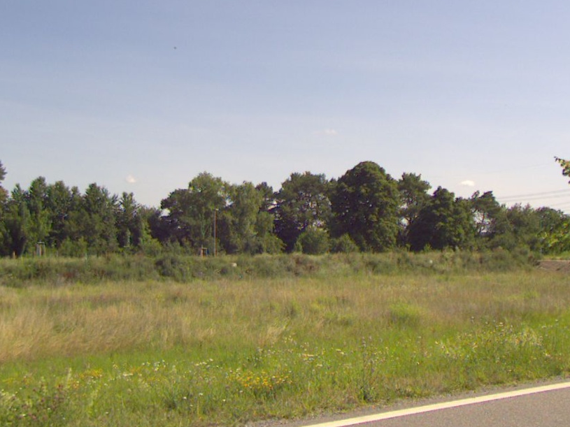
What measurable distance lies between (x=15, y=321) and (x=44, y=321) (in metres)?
1.37

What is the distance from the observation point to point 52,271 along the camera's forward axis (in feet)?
161

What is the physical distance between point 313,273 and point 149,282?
55.0 feet

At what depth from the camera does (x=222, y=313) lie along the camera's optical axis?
28291 mm

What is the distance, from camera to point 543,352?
319 inches

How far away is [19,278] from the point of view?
154ft

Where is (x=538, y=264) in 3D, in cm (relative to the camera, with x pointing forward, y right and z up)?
(7097, 2496, -487)

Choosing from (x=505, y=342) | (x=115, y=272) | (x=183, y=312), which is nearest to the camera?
(x=505, y=342)

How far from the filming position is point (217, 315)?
27.5 metres

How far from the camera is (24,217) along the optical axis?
66.3 metres

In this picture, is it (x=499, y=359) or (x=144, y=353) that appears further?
(x=144, y=353)

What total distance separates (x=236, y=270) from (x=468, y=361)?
49.7 m

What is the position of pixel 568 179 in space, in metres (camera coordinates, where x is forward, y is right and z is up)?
(13.05, 5.12, 0.58)

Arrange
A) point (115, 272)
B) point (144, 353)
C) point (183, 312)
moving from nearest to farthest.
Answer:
point (144, 353), point (183, 312), point (115, 272)

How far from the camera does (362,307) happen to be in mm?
30773

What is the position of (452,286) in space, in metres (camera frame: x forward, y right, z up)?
(45.39, 10.66, -4.53)

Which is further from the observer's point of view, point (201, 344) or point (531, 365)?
point (201, 344)

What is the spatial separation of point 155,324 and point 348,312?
8.59 meters

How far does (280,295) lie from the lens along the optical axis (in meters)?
37.9

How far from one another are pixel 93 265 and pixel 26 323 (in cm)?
2692

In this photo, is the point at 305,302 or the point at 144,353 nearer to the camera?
the point at 144,353

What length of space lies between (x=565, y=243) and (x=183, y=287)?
106ft

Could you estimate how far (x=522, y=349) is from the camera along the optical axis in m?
8.81
